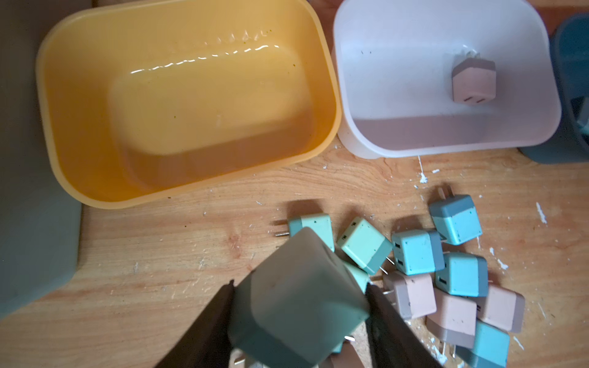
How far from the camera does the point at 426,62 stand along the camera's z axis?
10.92 inches

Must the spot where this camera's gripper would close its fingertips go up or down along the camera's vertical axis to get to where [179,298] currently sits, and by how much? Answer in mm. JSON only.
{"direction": "down", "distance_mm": 70}

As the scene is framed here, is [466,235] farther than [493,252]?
No

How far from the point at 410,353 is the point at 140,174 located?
10.57 inches

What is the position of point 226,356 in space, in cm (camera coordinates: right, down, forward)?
(-2.7, 6.2, 7.7)

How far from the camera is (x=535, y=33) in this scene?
0.23m

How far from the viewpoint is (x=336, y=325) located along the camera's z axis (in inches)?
3.01

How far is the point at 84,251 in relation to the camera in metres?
0.22

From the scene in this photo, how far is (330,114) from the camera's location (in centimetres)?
20.5

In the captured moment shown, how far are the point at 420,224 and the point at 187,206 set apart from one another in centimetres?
28.0

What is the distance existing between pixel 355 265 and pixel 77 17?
1.123ft

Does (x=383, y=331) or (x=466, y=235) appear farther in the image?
(x=466, y=235)

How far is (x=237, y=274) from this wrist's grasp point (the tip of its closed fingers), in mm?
159

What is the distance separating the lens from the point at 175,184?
0.23 meters

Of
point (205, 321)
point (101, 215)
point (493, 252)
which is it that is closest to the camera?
point (205, 321)

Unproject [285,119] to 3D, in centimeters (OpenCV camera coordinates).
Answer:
(-1.5, -6.7, 25.1)

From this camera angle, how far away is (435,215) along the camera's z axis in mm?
250

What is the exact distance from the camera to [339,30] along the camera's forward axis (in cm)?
21.2

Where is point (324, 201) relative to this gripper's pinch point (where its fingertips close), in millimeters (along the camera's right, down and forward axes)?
(32, -24, 153)

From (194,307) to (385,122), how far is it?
300 millimetres

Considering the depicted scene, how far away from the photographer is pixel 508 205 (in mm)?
274

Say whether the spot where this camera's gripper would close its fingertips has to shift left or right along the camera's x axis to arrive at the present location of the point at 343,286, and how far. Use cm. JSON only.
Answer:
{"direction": "right", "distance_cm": 1.7}

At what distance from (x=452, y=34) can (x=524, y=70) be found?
92 millimetres

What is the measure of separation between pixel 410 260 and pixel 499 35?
28.3 cm

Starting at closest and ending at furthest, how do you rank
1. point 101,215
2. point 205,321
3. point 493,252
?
point 205,321
point 101,215
point 493,252

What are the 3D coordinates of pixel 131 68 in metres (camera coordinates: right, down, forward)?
(-0.186, -0.114, 0.231)
